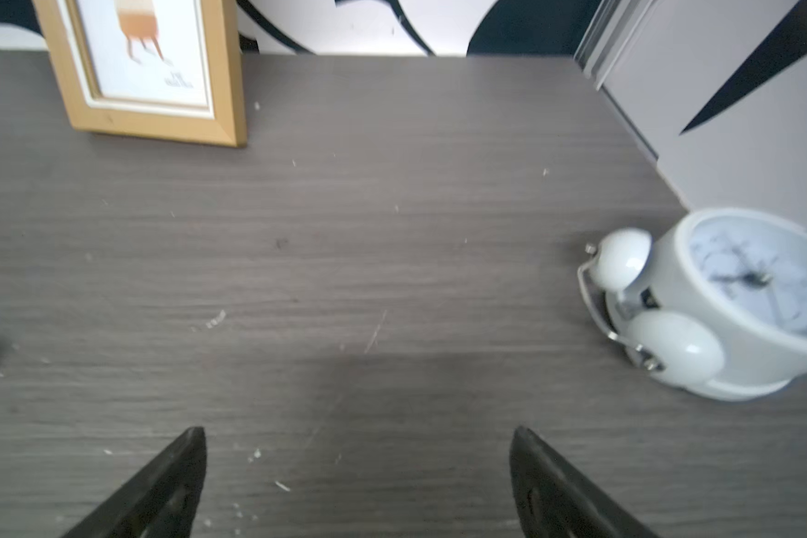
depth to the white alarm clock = 139 millimeters
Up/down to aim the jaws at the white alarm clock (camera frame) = up
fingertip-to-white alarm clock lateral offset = right by 156 millimeters
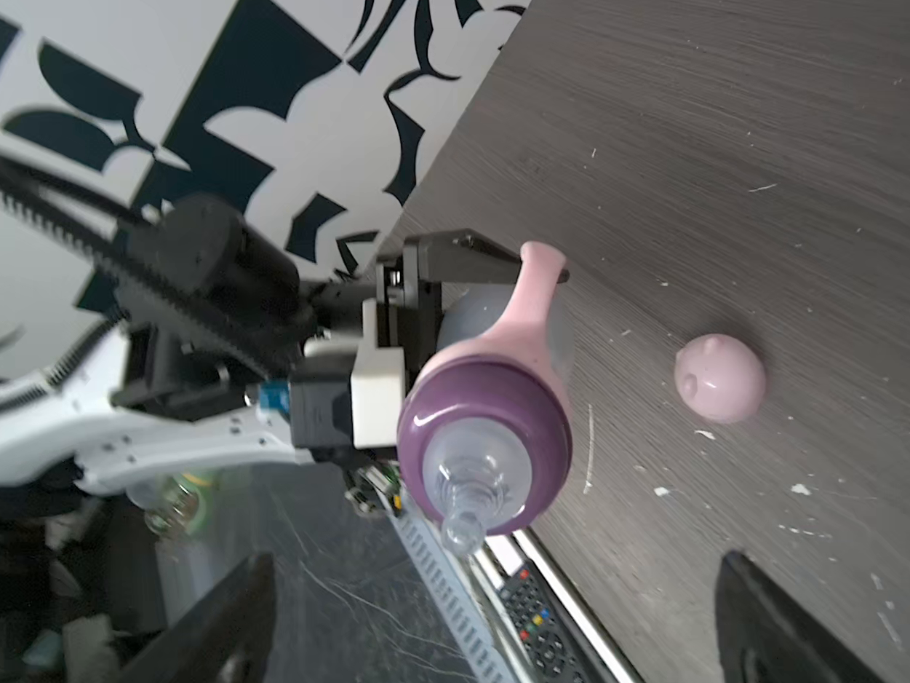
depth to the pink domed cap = 379 millimeters
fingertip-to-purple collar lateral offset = left by 7 millimeters
